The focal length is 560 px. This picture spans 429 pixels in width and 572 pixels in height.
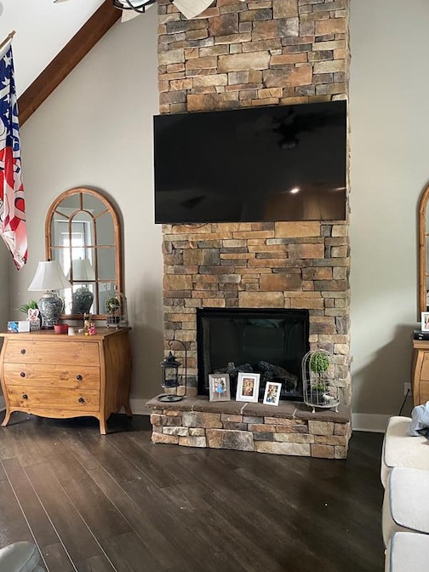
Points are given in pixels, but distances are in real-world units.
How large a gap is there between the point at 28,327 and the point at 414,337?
314 centimetres

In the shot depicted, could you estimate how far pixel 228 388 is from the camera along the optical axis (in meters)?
4.25

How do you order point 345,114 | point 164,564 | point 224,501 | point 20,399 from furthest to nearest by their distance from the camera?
point 20,399 > point 345,114 > point 224,501 > point 164,564

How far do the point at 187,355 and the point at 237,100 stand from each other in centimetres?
197

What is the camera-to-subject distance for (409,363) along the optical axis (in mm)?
4424

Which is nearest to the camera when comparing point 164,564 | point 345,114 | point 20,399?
point 164,564

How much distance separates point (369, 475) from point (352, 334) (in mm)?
1218

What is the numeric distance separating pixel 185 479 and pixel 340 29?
321cm

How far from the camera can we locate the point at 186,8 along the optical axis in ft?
8.92

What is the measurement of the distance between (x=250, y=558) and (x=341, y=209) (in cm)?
233

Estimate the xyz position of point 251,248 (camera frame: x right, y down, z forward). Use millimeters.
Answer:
(278, -284, 4210)

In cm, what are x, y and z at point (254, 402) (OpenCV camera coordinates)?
(29, 86, 419)

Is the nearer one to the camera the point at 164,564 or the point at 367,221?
the point at 164,564

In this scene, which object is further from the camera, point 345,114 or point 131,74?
point 131,74

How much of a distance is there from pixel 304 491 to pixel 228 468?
576 mm

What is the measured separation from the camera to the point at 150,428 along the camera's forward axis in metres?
4.65

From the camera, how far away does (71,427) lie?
4.71m

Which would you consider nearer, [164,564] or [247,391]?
[164,564]

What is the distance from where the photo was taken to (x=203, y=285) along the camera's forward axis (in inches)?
171

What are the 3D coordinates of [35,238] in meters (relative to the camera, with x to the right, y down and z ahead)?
(-1.70, -0.45, 5.37)

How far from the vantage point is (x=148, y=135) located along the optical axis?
496 centimetres

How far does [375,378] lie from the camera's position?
4.49 m

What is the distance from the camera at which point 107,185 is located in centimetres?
510
